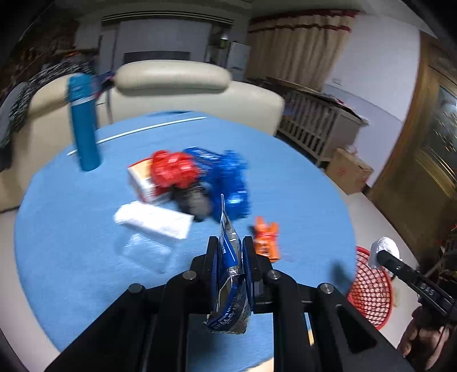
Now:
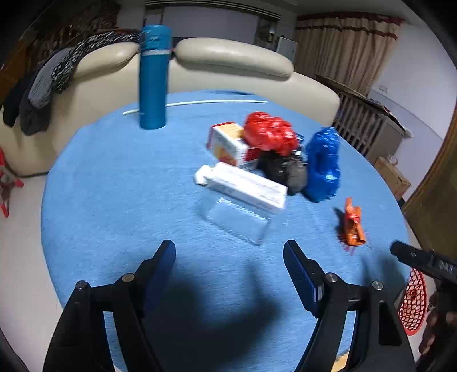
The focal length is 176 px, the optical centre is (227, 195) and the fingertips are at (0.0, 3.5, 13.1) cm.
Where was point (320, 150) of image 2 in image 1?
[218, 177]
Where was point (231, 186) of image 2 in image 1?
[139, 224]
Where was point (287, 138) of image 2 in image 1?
[183, 172]
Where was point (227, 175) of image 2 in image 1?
[137, 214]
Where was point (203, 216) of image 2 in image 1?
[120, 252]
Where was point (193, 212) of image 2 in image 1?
[112, 250]
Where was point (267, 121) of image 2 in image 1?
[166, 159]
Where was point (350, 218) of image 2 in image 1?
[260, 237]
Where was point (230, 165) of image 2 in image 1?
[143, 202]
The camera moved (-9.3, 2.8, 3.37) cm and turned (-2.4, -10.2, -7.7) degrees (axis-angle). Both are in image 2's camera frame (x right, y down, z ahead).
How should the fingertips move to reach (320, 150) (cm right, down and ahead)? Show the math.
Same point in image 1: (218, 177)
Lens distortion: too large to triangulate
Depth by eye ≈ 21.6 cm
Right of the camera ≈ 12.9 cm
Down from the camera ≈ -6.4 cm
From the fingertips = (right, down, depth) - fingertips = (12.9, -6.4, 21.6) - (0.0, 3.5, 13.1) = (12.9, -9.9, 8.5) cm
Between the fingers? no
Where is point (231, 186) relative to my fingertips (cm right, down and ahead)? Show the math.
Same point in image 1: (139, 224)
Lens distortion: too large to triangulate
Depth by eye ≈ 21.8 cm
Right of the camera = (x - centre x) · depth / focal length = (231 - 227) · 21.8 / 176 = 0.5 cm
Down from the camera = (y - centre y) · depth / focal length = (186 - 195) · 21.8 / 176 = -1.1 cm
From the fingertips = (right, down, depth) - fingertips = (0.5, -1.1, 21.8) - (0.0, 3.5, 13.1) = (0.5, -4.6, 8.7) cm
Between the fingers? no
